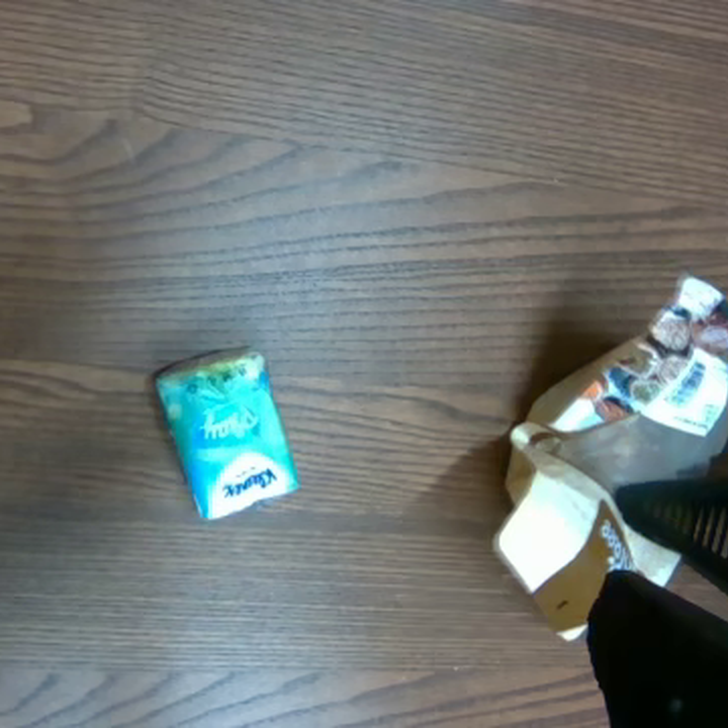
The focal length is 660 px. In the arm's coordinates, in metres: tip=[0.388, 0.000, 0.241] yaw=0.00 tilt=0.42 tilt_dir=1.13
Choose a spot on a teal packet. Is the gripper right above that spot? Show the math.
Teal packet: pixel (217, 397)
Where the gripper would land: (187, 404)
Error right in the image ≈ 0.014 m
Error up in the image ≈ 0.003 m
Image right, in the arm's axes = (cos(yaw), sin(yaw)) = (cos(0.00), sin(0.00)) = (1.000, 0.000)
Image up, in the arm's axes = (-sin(yaw), cos(yaw)) = (0.000, 1.000)
Move = error right * image right + error up * image up = 0.014 * (1.000, 0.000) + 0.003 * (0.000, 1.000) = (0.014, 0.003) m
Goal = tip + move = (0.388, 0.000) + (0.014, 0.003) = (0.402, 0.003) m
Length of the move = sqrt(0.014^2 + 0.003^2) = 0.014 m
Lined up (within 0.02 m)? 0.014 < 0.02, so yes
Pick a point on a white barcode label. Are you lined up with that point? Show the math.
White barcode label: pixel (688, 407)
Where the gripper would land: (187, 404)
Error right in the image ≈ 0.244 m
Error up in the image ≈ -0.002 m
Image right, in the arm's axes = (cos(yaw), sin(yaw)) = (cos(0.00), sin(0.00)) = (1.000, 0.000)
Image up, in the arm's axes = (-sin(yaw), cos(yaw)) = (0.000, 1.000)
Move = error right * image right + error up * image up = 0.244 * (1.000, 0.000) + (-0.002) * (0.000, 1.000) = (0.244, -0.002) m
Goal = tip + move = (0.388, 0.000) + (0.244, -0.002) = (0.632, -0.002) m
Length of the move = sqrt(0.244^2 + (-0.002)^2) = 0.244 m
Lined up (within 0.02 m)? 0.244 >= 0.02, so no
